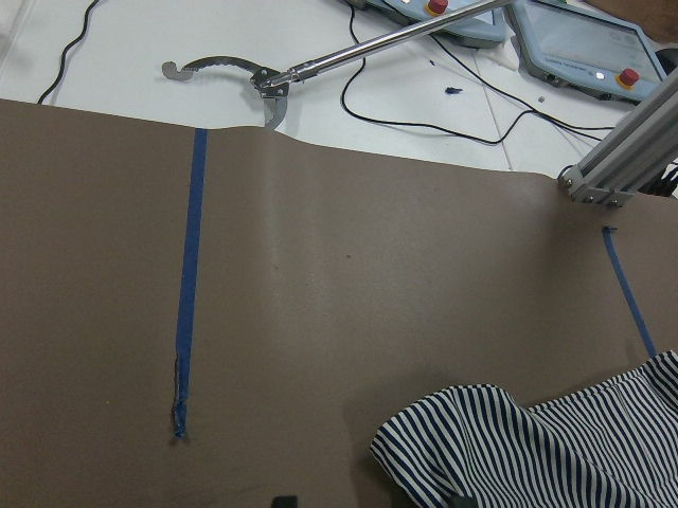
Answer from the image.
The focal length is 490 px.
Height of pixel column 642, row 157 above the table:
77 mm
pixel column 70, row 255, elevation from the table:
0 mm
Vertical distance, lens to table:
323 mm
